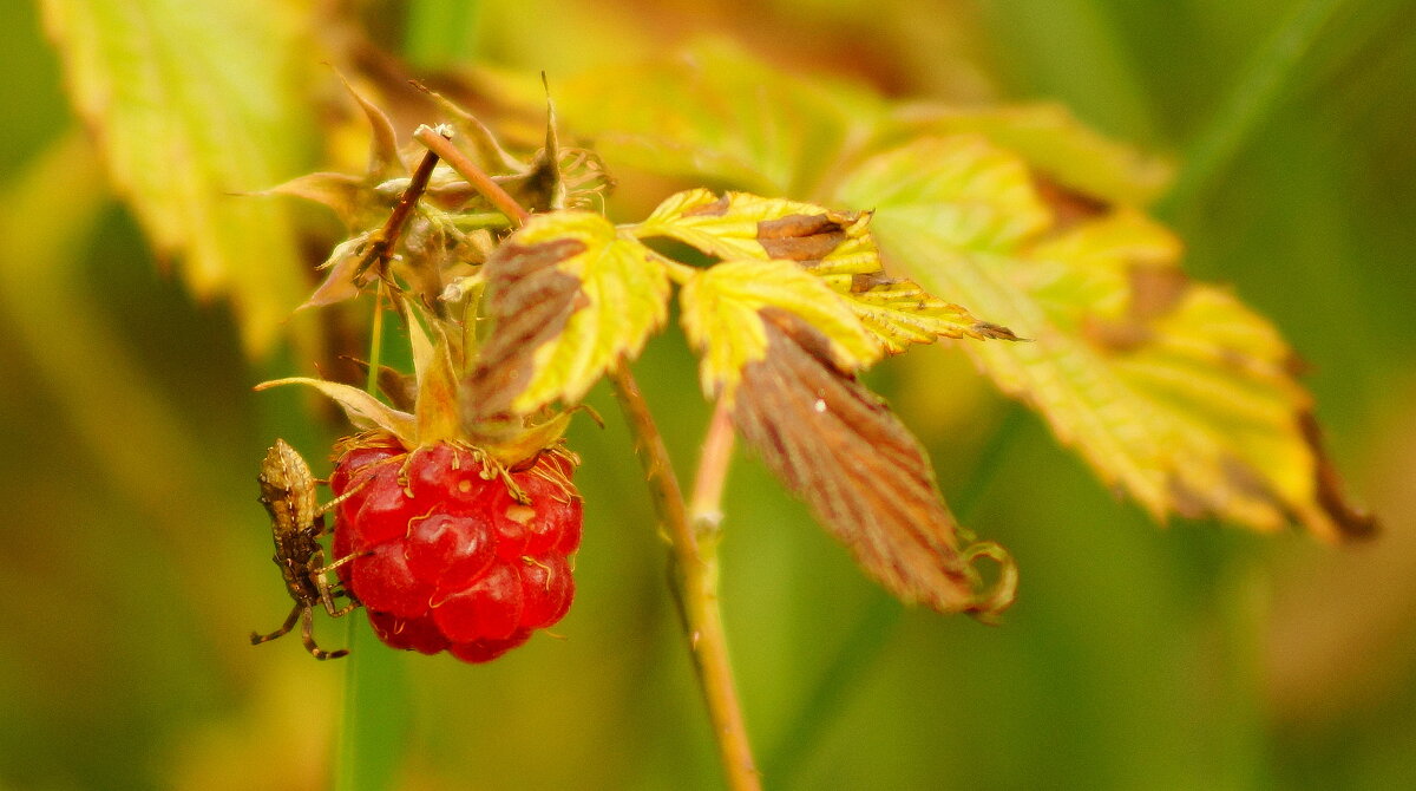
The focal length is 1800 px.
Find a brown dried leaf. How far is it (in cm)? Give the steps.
Position in the image: (857, 470)
Edges: (764, 311), (982, 614)
Span in pixels = √((982 − 764)² + (614 − 311)²) = 373 px
Physical span ≈ 1.8 cm
Distance = focal length × physical span / span in pixels = 1800 × 1.8 / 373 = 8.7 cm
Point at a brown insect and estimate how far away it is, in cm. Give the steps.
Position in the image: (299, 544)
Edges: (282, 439), (319, 658)
Span in pixels = √((319 − 282)² + (658 − 439)²) = 222 px
Physical span ≈ 1.3 cm
Distance = focal length × physical span / span in pixels = 1800 × 1.3 / 222 = 10.5 cm
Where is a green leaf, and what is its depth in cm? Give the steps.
Position in the image: (1112, 340)
Edges: (873, 157), (1367, 531)
Span in pixels = √((1367 − 873)² + (531 − 157)²) = 620 px
Physical span ≈ 4.6 cm
Distance = focal length × physical span / span in pixels = 1800 × 4.6 / 620 = 13.4 cm
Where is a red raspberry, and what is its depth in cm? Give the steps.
Position in the image: (454, 546)
Edges: (339, 507), (574, 586)
Span in pixels = √((574 − 339)² + (586 − 507)²) = 248 px
Physical span ≈ 1.3 cm
Distance = focal length × physical span / span in pixels = 1800 × 1.3 / 248 = 9.4 cm
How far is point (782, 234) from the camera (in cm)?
9.7
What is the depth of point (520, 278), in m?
0.086
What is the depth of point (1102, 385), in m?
0.132
